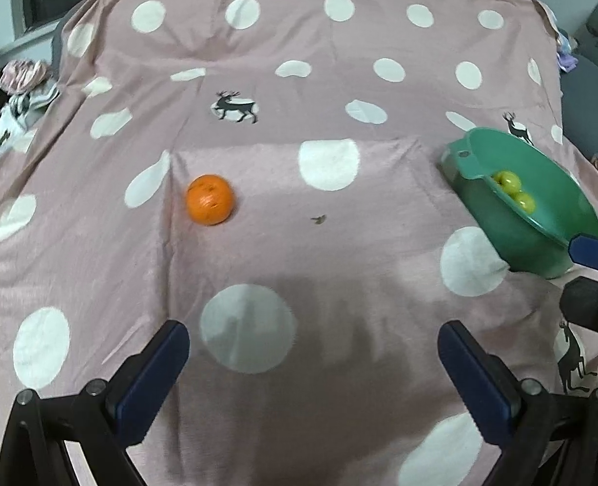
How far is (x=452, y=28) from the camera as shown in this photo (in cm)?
49.7

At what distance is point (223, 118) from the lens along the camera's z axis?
36.2 centimetres

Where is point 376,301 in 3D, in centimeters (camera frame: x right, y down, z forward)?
(6.0, 4.5, 22.5)

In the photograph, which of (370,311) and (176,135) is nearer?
(370,311)

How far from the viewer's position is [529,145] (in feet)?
0.990

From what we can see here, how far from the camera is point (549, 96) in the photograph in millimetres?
478

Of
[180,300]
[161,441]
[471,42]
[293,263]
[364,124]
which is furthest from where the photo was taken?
[471,42]

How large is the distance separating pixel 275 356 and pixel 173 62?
55.1cm

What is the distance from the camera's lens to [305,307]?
21.8 cm

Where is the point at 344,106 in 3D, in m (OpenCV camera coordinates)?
(0.068, -0.209, 0.424)

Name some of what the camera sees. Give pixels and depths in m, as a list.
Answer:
- small leaf scrap (318, 220): 0.271 m
- green bowl (554, 183): 0.291 m
- orange tangerine (210, 198): 0.235 m
- pink polka-dot cloth (316, 261): 0.246 m

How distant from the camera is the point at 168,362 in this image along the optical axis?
0.089 meters

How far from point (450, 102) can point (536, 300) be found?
1.557 feet

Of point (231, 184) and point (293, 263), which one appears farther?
point (231, 184)

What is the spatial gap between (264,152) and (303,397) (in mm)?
223

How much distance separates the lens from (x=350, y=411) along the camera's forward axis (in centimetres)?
16.9

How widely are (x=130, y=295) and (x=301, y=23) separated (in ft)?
1.864

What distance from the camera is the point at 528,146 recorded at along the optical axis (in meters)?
0.303
